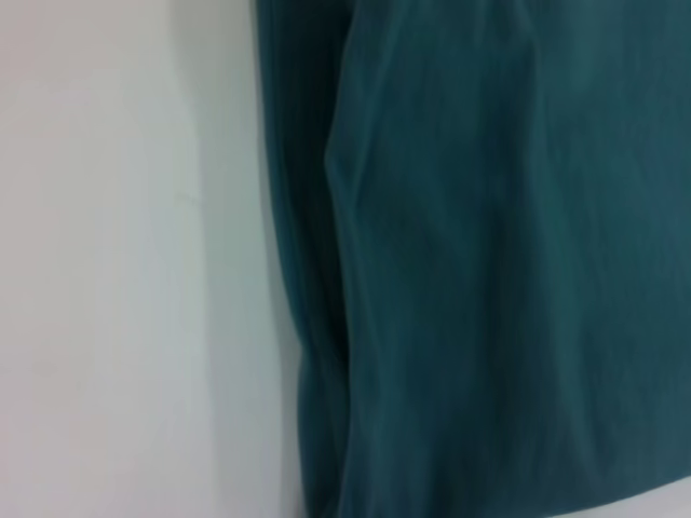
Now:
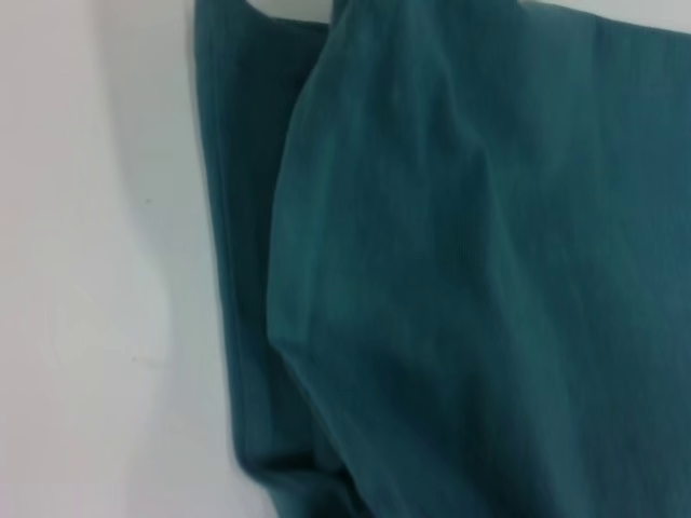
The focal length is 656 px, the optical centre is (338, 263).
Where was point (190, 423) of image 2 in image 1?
[224, 274]
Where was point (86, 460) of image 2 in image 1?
[124, 292]
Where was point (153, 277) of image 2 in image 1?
[196, 128]
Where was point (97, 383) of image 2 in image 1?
[138, 221]
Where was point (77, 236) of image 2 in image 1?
[125, 74]
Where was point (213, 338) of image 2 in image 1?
[249, 197]
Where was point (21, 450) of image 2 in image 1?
[61, 272]
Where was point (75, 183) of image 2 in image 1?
[125, 21]
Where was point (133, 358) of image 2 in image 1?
[173, 203]
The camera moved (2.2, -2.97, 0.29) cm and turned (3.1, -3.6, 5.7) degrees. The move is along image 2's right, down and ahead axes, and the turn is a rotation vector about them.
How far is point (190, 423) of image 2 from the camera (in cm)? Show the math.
Match in image 1: (224, 274)
Lens distortion: small
Corrected for the turn = (224, 274) rotated by (-3.1, 3.6, -5.7) degrees = (269, 318)
Parallax in y = 318 - 423 = -105 px
Pixels from centre = 318 - 263 = 55 px
Depth = (focal length * move down - pixels from centre * move ahead) / parallax = (656 * (-2.97) - 55 * 0.29) / (-105) = (-1948.32 - 15.95) / (-105) = -1964.27 / (-105) = 18.7 cm
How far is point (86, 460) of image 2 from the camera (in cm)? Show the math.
Match in image 1: (124, 292)
Lens distortion: small
Corrected for the turn = (124, 292) rotated by (-3.1, 3.6, -5.7) degrees = (173, 346)
Parallax in y = 346 - 460 = -114 px
Pixels from centre = 346 - 263 = 83 px
Depth = (focal length * move down - pixels from centre * move ahead) / parallax = (656 * (-2.97) - 83 * 0.29) / (-114) = (-1948.32 - 24.07) / (-114) = -1972.39 / (-114) = 17.3 cm
